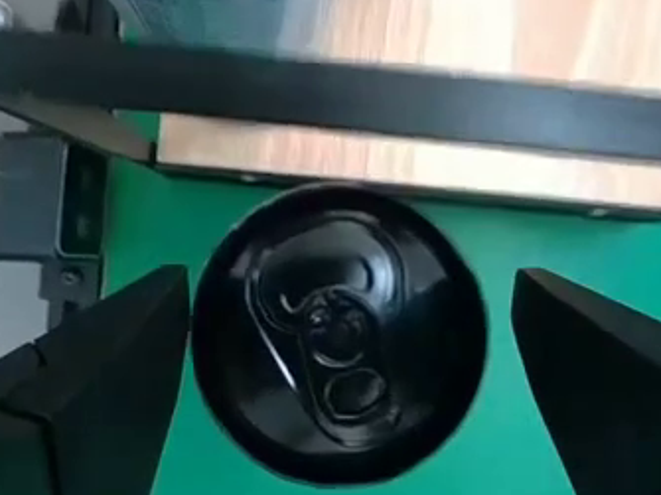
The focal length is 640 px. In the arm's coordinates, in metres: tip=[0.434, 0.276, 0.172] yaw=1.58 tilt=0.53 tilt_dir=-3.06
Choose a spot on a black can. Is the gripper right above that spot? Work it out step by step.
Black can: pixel (338, 338)
Spot straight below the gripper: (357, 293)
Offset right in the picture ≈ -0.003 m
Offset up in the picture ≈ -0.007 m
Picture right, in the arm's axes = (cos(yaw), sin(yaw)) = (cos(1.58), sin(1.58)) = (-0.009, 1.000)
Picture up, in the arm's axes = (-sin(yaw), cos(yaw)) = (-1.000, -0.009)
Move = offset right × picture right + offset up × picture up = -0.003 × (-0.009, 1.000) + (-0.007) × (-1.000, -0.009) = (0.007, -0.003) m
Target = tip + move = (0.434, 0.276) + (0.007, -0.003) = (0.441, 0.273) m
Distance to move = √(0.007² + (-0.003)²) = 0.008 m
Lined up (within 0.02 m)? 0.008 < 0.02, so yes
